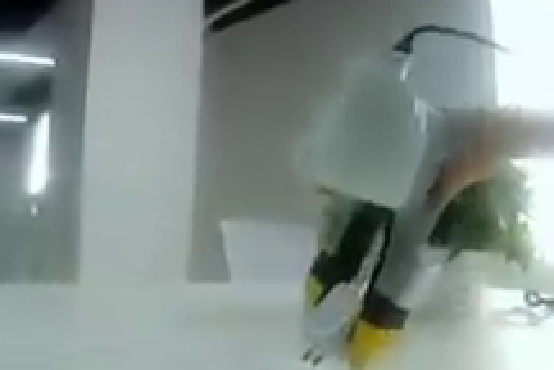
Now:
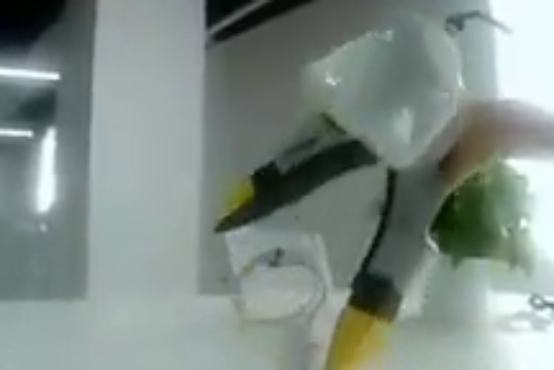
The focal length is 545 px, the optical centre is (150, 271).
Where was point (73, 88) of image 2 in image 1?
[68, 74]
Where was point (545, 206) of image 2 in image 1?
[541, 204]
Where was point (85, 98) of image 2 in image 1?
[81, 84]
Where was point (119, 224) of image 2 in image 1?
[111, 211]
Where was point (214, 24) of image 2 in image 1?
[211, 13]
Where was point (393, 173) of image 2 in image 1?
moved
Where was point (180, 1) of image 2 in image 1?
out of view
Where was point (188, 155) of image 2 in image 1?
[182, 143]
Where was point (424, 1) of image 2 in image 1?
out of view
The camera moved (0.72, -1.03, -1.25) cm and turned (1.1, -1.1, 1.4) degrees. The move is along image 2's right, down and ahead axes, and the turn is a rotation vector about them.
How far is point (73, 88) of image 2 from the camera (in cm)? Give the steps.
Same point in image 1: (68, 74)
Lens distortion: too large to triangulate
Depth by eye ~ 307.7 cm
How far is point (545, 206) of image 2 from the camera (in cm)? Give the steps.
Same point in image 1: (541, 204)
Lens distortion: too large to triangulate
Depth by eye ~ 172.8 cm
